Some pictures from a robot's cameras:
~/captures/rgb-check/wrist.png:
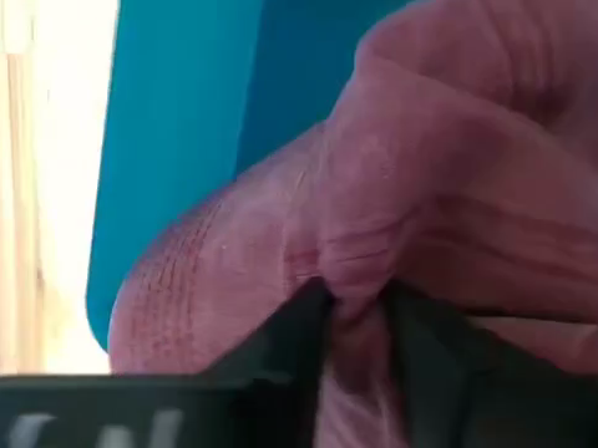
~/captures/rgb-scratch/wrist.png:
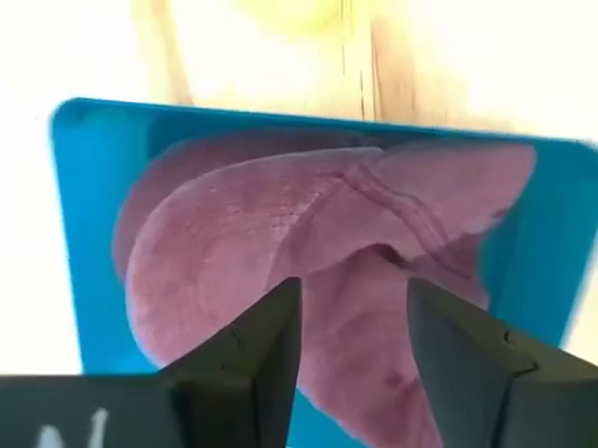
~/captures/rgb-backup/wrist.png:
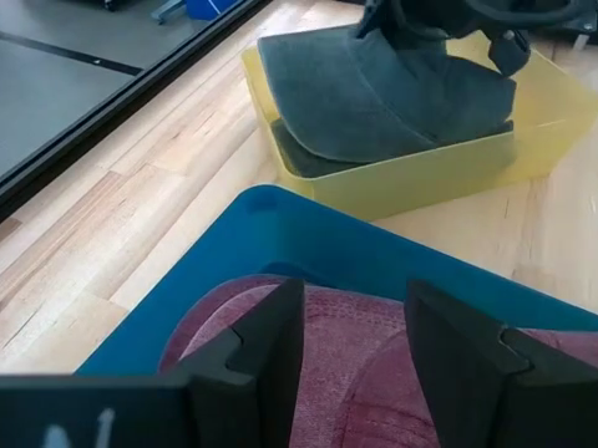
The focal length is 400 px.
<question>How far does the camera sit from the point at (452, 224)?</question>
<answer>Approx. 0.328 m.</answer>
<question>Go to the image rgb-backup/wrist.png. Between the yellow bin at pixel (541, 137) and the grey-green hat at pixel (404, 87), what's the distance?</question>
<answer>Approx. 0.113 m.</answer>
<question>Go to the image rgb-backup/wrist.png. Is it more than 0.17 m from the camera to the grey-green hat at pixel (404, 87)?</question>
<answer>Yes.</answer>
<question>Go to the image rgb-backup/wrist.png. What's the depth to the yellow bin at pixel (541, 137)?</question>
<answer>Approx. 0.303 m.</answer>
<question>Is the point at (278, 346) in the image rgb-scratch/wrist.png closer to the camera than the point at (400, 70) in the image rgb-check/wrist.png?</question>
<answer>Yes.</answer>
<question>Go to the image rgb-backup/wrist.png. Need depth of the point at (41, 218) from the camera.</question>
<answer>Approx. 0.353 m.</answer>
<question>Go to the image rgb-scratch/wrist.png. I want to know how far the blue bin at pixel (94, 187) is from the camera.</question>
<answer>Approx. 0.234 m.</answer>
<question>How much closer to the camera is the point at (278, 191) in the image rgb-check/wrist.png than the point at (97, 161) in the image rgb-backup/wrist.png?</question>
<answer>0.287 m.</answer>
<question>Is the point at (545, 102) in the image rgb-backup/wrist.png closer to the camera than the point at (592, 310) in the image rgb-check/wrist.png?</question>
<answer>No.</answer>
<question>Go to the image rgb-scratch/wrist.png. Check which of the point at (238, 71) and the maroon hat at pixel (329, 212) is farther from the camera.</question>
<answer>The point at (238, 71).</answer>
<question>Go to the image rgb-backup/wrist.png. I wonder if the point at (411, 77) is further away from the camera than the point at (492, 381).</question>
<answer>Yes.</answer>
